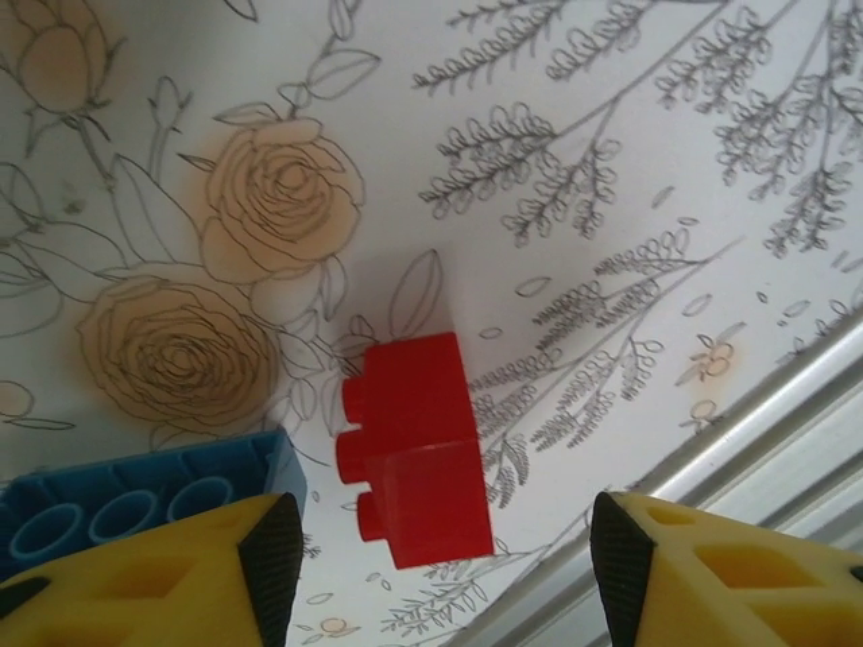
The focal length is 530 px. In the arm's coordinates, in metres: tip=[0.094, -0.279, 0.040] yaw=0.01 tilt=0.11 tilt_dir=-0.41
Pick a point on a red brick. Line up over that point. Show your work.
Red brick: pixel (411, 452)
Where the gripper would land: (446, 516)
Offset right in the picture: about -0.006 m
Offset up in the picture: about 0.016 m
Picture right, in the arm's axes = (cos(yaw), sin(yaw)) = (cos(0.01), sin(0.01)) = (1.000, 0.010)
Picture up, in the arm's axes = (-sin(yaw), cos(yaw)) = (-0.010, 1.000)
Move = offset right * picture right + offset up * picture up = -0.006 * (1.000, 0.010) + 0.016 * (-0.010, 1.000) = (-0.006, 0.016) m
Goal = tip + move = (0.094, -0.279) + (-0.006, 0.016) = (0.088, -0.263) m
Distance to move = sqrt((-0.006)^2 + 0.016^2) = 0.017 m
Lined up before the move (within 0.02 m)? 0.017 < 0.02, so yes
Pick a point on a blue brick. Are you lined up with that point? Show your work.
Blue brick: pixel (135, 499)
Where the gripper would land: (446, 516)
Offset right in the picture: about -0.062 m
Offset up in the picture: about -0.005 m (measured in the arm's xy plane; from this camera angle, the point appears above the landing spot)
Picture right, in the arm's axes = (cos(yaw), sin(yaw)) = (cos(0.01), sin(0.01)) = (1.000, 0.010)
Picture up, in the arm's axes = (-sin(yaw), cos(yaw)) = (-0.010, 1.000)
Move = offset right * picture right + offset up * picture up = -0.062 * (1.000, 0.010) + (-0.005) * (-0.010, 1.000) = (-0.062, -0.006) m
Goal = tip + move = (0.094, -0.279) + (-0.062, -0.006) = (0.032, -0.285) m
Distance to move = sqrt((-0.062)^2 + (-0.006)^2) = 0.062 m
Lined up (within 0.02 m)? 0.062 >= 0.02, so no
